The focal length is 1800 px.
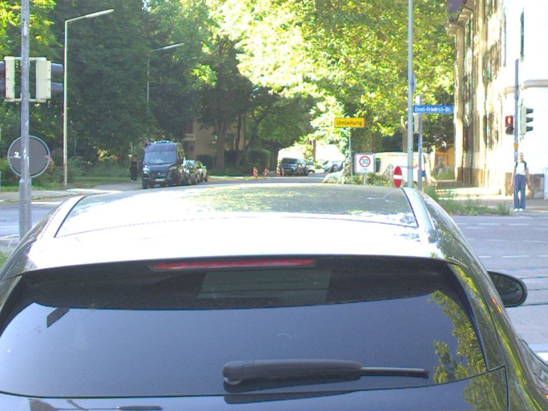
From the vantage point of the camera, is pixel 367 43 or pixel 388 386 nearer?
pixel 388 386

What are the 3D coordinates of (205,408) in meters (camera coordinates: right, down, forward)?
(-0.14, 0.42, 3.79)

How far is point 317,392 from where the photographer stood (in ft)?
12.4

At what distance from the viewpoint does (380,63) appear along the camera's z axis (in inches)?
2536

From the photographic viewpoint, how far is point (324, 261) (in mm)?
4106

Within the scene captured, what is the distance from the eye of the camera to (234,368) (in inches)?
146

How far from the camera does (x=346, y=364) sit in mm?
3954

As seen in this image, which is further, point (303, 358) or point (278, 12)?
point (278, 12)

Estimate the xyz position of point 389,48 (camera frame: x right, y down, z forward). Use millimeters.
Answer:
(4237, -5730, 65867)

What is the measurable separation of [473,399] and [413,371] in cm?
15

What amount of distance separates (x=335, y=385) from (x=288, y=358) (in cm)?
19

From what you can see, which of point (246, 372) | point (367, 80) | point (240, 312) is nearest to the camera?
point (246, 372)

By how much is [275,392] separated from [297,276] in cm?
39

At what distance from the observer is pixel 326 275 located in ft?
13.3

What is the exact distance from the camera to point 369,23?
2436 inches

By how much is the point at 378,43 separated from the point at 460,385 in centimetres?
6253

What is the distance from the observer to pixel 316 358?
3.89 metres

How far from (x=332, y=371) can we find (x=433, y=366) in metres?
0.23

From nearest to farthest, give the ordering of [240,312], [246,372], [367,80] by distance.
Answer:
[246,372] < [240,312] < [367,80]

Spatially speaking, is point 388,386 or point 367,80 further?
point 367,80

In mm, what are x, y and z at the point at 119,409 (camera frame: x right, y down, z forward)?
(-320, 422, 3755)

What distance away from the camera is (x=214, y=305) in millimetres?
4105

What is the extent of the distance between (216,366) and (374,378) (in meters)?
0.34
